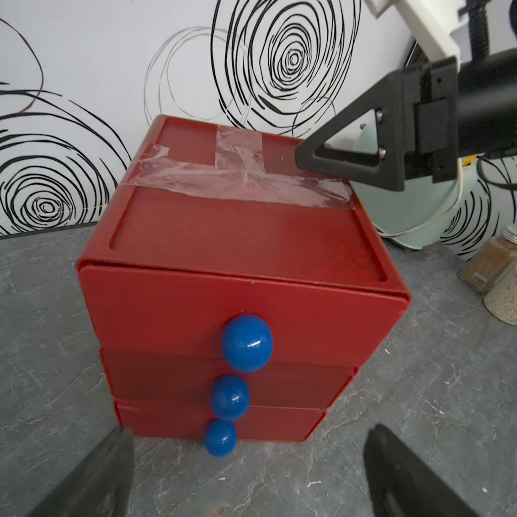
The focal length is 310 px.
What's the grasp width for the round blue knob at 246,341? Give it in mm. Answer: 29
